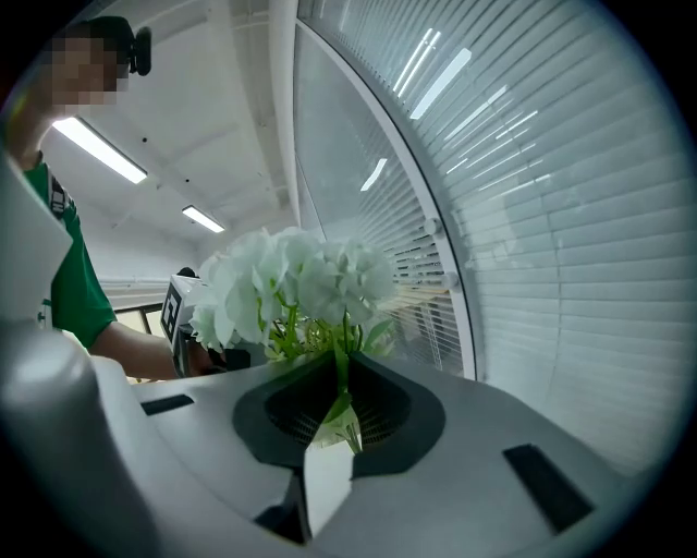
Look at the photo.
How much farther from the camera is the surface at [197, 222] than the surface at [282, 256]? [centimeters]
265.7 centimeters.

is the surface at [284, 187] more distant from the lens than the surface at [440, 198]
Yes.

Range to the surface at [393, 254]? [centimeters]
50.5 centimeters.

